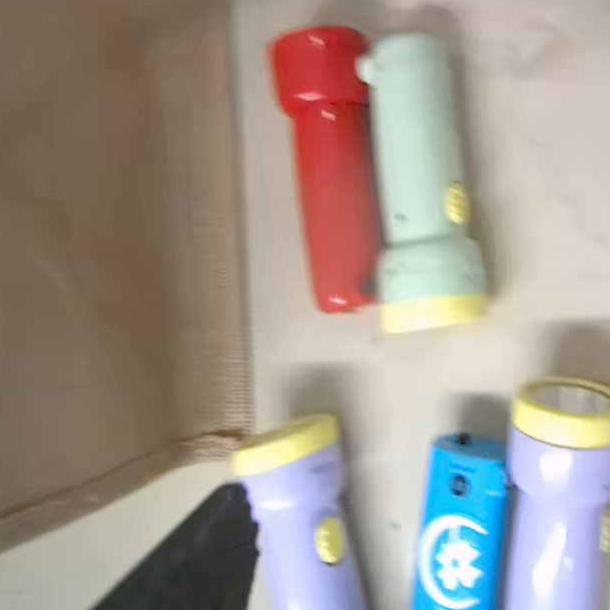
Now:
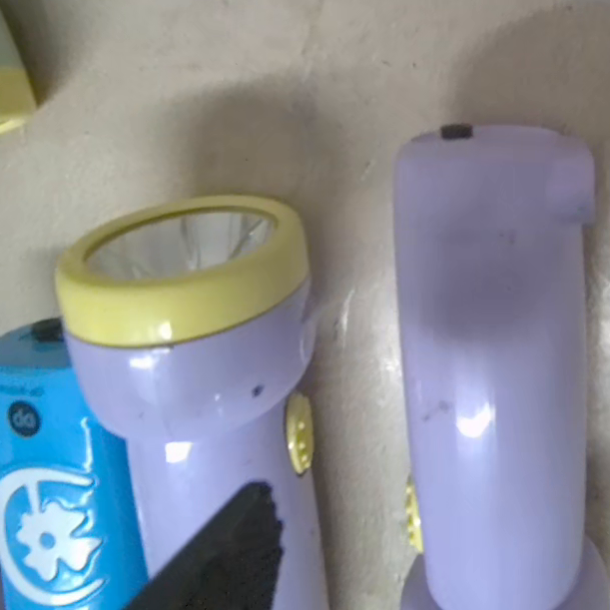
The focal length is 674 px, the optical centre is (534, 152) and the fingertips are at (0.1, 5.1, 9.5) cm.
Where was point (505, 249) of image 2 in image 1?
out of view
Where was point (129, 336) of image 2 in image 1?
[558, 440]
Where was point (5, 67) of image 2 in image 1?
[485, 294]
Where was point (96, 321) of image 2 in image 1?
[545, 432]
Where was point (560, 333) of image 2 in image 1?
out of view
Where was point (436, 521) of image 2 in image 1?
out of view
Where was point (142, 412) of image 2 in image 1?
[543, 489]
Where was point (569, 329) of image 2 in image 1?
out of view
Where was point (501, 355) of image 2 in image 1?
out of view
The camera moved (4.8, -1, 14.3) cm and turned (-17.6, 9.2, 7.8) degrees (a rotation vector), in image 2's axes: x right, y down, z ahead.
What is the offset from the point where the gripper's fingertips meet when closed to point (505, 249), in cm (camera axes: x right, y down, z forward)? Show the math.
In image 1: out of view, so can't triangulate
Depth by eye ≈ 11.8 cm
Right of the camera = (x - centre x) * depth / focal length = (505 - 534) * 11.8 / 674 = -0.5 cm
Down from the camera = (y - centre y) * depth / focal length = (249 - 152) * 11.8 / 674 = 1.7 cm
Offset = (right, down, depth) - fingertips = (-0.5, 1.7, 11.8) - (0.1, 5.1, 9.5) = (-0.6, -3.4, 2.3) cm
Between the fingers? no
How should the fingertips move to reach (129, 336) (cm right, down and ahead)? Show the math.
In image 1: (558, 440)
Lens distortion: small
Without the rotation = (558, 440) rotated by (17.6, -9.2, -7.8) degrees = (474, 220)
Shift in x = 474 - 129 = 345 px
Pixels from centre = 474 - 534 = -60 px
Depth = (focal length * move right - pixels from centre * move ahead) / shift = (674 * 4.8 - (-60) * 14.3) / 345 = (3235.2 - (-858)) / 345 = 4093.2 / 345 = 11.9 cm
Right of the camera ≈ -7.2 cm
Down from the camera ≈ 3.0 cm
Offset = (right, down, depth) - fingertips = (-7.2, 3.0, 11.9) - (0.1, 5.1, 9.5) = (-7.3, -2.1, 2.4) cm
Between the fingers? no
